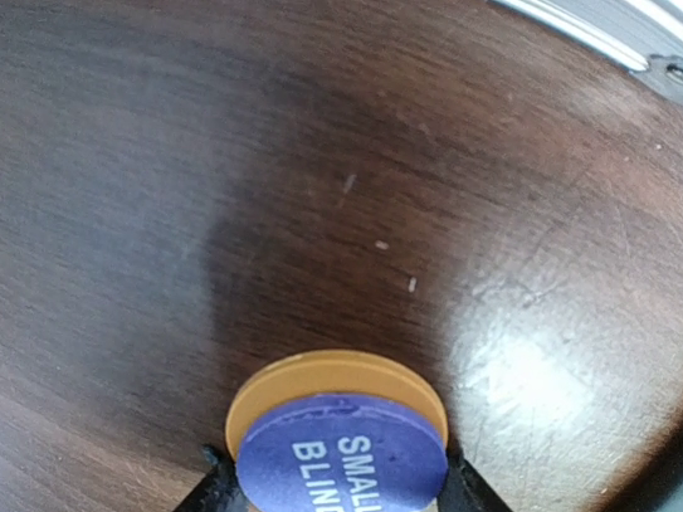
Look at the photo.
i need the depth for the surface at (473,291)
(Unit: millimetres) Number only. Answer: 73
Can you tell me whether the surface at (293,164) or the surface at (29,462) is closer to the camera? Answer: surface at (293,164)
depth from camera for the surface at (45,492)
(Unit: millimetres) Number only. Answer: 105
How far are the surface at (293,164) and the surface at (346,302) from each other? (Unit: millimetres) Number only. Answer: 26
